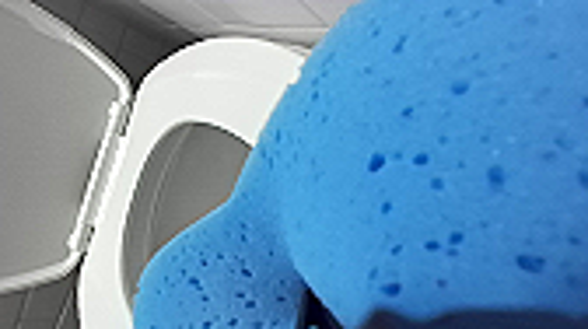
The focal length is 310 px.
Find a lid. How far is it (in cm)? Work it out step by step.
Position in the image: (64, 85)
Endpoints: (64, 26), (64, 271)
Apparent size = 271 − 26 = 245 px
True size ≈ 31.9 cm
Depth = focal length × true size / apparent size = 310 × 31.9 / 245 = 40.4 cm
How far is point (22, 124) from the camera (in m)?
0.372
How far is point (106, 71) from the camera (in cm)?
41.2
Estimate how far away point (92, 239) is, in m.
0.406
